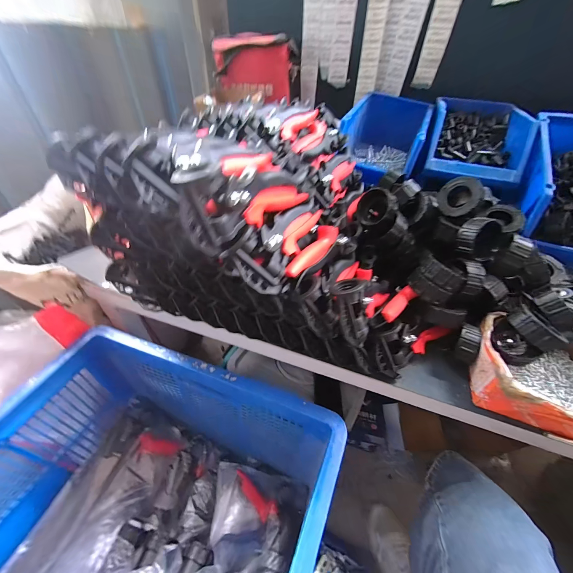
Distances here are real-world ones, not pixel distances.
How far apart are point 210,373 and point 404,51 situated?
3.325 feet

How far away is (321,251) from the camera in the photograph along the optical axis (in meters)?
0.381

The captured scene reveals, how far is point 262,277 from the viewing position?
0.304m

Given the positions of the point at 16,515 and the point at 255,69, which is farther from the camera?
the point at 255,69

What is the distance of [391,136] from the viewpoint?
32.73 inches

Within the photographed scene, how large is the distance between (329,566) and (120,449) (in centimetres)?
56.0

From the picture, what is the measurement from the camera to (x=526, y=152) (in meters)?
0.558

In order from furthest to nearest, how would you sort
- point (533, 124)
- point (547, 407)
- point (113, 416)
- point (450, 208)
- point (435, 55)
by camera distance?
point (435, 55) → point (113, 416) → point (533, 124) → point (450, 208) → point (547, 407)

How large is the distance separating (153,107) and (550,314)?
171.6cm

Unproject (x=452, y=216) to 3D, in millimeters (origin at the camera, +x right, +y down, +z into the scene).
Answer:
(296, -126, 471)

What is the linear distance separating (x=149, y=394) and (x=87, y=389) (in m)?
0.155

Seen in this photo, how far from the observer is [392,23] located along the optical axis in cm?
75.1

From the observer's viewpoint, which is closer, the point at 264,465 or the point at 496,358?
the point at 496,358

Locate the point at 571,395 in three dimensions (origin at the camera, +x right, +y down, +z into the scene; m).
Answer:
(0.400, 0.152, 0.369)

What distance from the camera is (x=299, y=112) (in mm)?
494

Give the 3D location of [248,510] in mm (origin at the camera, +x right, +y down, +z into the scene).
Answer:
(-94, 555, 652)

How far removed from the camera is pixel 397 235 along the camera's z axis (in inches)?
17.96

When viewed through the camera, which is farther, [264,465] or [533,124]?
[264,465]

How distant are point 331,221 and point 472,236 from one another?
0.214m

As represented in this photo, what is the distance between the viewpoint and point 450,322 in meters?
0.421

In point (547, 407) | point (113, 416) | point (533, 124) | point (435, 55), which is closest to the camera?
point (547, 407)

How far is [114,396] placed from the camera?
2.148 ft

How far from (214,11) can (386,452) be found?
207.8 cm
